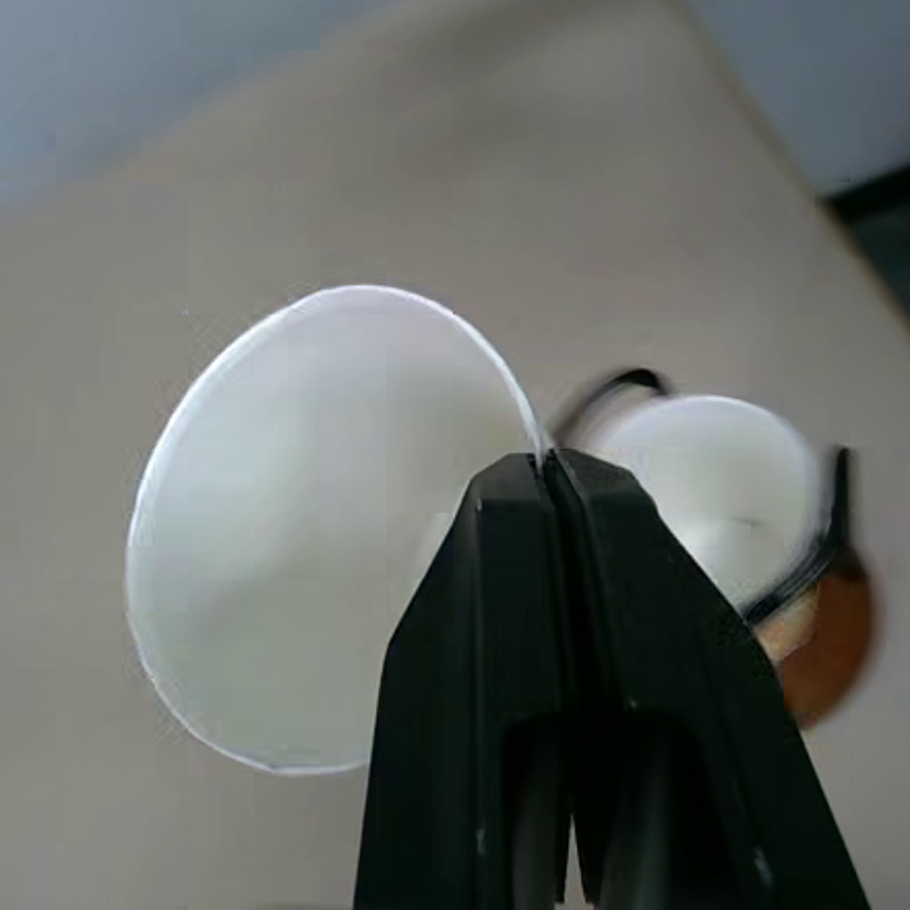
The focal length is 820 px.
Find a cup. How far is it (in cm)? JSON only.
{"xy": [309, 474], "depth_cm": 14.3}
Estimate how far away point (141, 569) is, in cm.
13.3
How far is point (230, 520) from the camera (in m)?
0.14
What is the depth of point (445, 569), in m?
0.07
